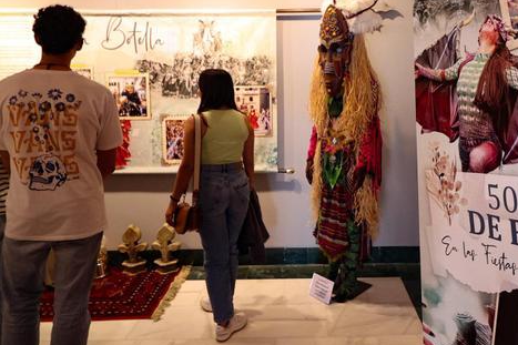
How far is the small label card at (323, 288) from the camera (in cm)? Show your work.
Edges: (321, 275), (321, 303)
True span ≈ 17.6 cm
Apparent span = 303 - 275 = 28 px
Focal length ≈ 460 px
Depth = focal length × true span / apparent span = 460 × 17.6 / 28 = 289.1 cm
